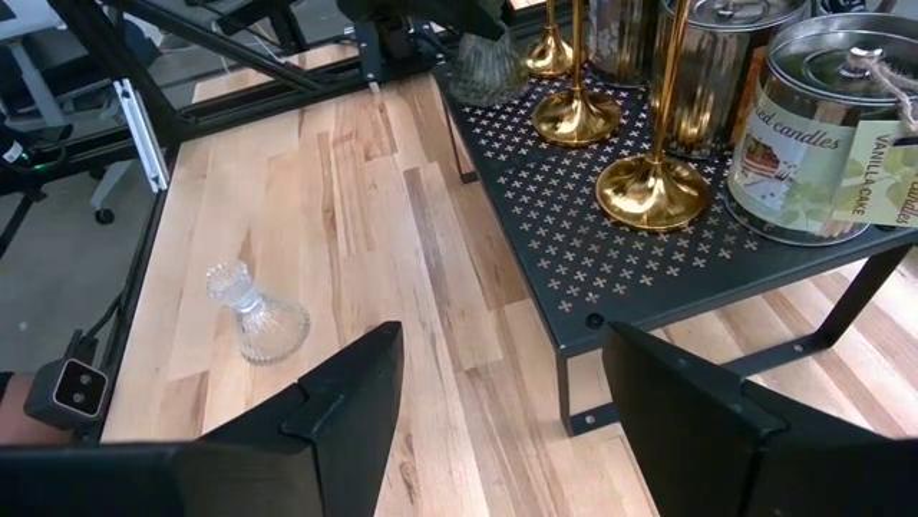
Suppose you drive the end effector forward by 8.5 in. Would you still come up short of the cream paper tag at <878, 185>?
no
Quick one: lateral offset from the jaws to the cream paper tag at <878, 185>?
17.0 cm to the right
